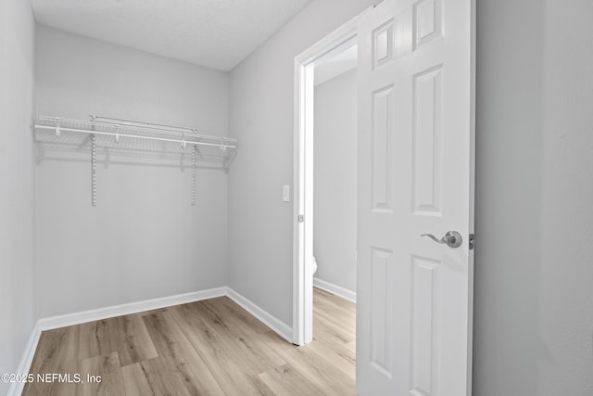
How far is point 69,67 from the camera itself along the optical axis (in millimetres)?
2559

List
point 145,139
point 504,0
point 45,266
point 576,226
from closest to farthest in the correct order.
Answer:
point 576,226, point 504,0, point 45,266, point 145,139

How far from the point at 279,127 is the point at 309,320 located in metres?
1.54

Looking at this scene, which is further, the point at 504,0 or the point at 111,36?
the point at 111,36

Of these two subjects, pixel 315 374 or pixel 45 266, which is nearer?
pixel 315 374

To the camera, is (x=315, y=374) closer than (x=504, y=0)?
No

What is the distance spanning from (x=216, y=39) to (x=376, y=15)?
1645 mm

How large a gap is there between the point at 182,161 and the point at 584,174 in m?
3.01

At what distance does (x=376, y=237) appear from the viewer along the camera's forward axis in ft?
5.16

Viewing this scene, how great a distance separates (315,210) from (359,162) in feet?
7.04

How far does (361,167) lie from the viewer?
1.66m

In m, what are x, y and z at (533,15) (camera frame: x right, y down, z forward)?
(0.84, -0.65, 1.07)

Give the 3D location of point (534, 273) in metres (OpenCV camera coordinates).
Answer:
(0.85, 0.27, 1.08)

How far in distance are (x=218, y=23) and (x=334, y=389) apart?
2719 millimetres

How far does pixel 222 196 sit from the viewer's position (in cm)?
337

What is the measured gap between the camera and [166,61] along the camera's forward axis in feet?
9.90

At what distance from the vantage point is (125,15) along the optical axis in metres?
2.31

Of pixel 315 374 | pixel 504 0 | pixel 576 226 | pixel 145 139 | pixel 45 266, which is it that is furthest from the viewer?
pixel 145 139

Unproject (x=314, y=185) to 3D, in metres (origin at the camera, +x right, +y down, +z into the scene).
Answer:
(0.23, -0.16, 3.81)

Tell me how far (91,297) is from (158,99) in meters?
1.92

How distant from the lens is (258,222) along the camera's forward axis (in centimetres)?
280

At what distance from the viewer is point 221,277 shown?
3.35m

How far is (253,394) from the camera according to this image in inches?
66.4
